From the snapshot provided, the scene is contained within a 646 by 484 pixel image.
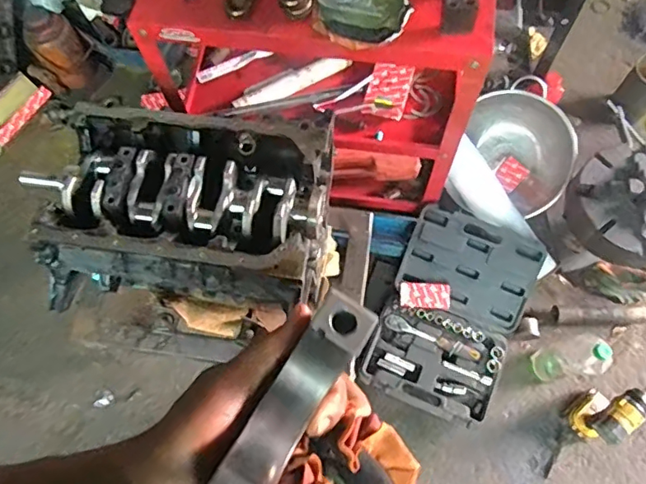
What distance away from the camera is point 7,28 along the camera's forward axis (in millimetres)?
1665

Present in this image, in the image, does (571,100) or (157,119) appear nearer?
(157,119)

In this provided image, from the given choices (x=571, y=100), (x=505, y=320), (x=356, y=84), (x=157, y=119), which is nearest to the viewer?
(x=157, y=119)

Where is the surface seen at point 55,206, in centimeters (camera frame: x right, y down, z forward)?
(-47.0, -6.3, 91.6)

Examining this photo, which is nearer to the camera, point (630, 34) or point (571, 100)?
point (571, 100)

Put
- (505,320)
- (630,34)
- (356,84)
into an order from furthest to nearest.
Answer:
(630,34) > (505,320) > (356,84)

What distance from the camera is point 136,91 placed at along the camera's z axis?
6.284 ft

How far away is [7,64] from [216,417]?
1904 mm

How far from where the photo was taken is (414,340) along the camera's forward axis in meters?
1.397

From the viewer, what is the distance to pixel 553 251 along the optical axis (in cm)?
152.3

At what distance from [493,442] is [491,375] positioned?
0.540 ft

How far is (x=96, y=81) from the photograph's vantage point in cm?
181.4

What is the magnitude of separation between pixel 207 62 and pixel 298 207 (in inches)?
23.67

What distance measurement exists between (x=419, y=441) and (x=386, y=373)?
186 mm

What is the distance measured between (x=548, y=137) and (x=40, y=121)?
1.634m

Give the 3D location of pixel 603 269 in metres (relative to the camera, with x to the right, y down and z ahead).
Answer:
(0.774, 0.076, 1.463)

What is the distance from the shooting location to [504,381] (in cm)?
139.6

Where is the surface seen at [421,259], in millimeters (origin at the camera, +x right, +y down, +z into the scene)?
(264, 48, 1416)

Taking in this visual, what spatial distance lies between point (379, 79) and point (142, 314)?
780 mm

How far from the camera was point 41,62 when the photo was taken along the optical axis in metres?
1.699

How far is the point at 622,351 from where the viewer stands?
1.428 m

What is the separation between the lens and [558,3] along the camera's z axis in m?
1.251

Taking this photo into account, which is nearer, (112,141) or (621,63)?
(112,141)
